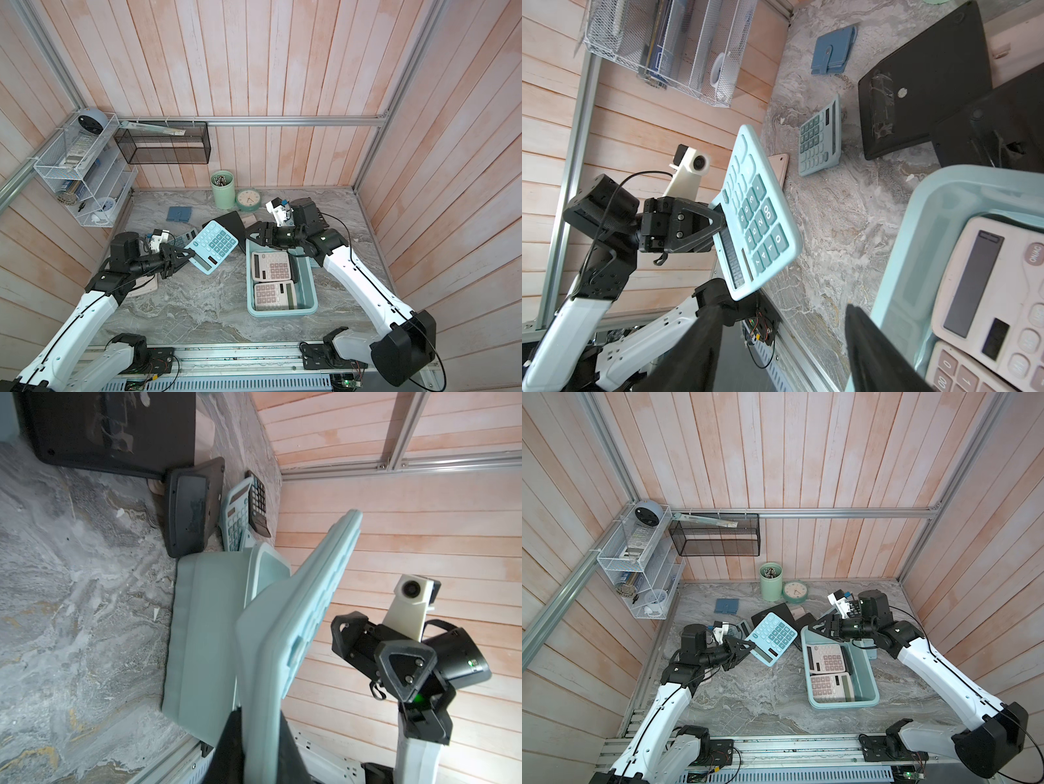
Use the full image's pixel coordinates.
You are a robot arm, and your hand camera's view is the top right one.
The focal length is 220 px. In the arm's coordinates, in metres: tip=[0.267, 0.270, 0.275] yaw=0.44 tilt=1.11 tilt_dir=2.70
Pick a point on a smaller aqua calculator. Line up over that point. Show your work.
Smaller aqua calculator: at (819, 142)
Going straight down, the gripper lands at: (948, 291)
Gap right in the image ≈ -0.194 m
Gap up in the image ≈ 0.250 m
Image right, in the arm's axes = (cos(yaw), sin(yaw)) = (cos(0.44), sin(0.44)) = (0.905, 0.426)
Image up, in the arm's axes = (-sin(yaw), cos(yaw)) = (-0.426, 0.905)
Move = gap right × image right + gap up × image up = -0.194 × (0.905, 0.426) + 0.250 × (-0.426, 0.905) = (-0.282, 0.144) m
Goal = tip + move = (0.267, 0.270) + (-0.282, 0.144) = (-0.015, 0.414) m
Distance to move = √((-0.282)² + 0.144²) = 0.317 m
Lined up before the move (within 0.02 m)? 0.317 ≥ 0.02, so no
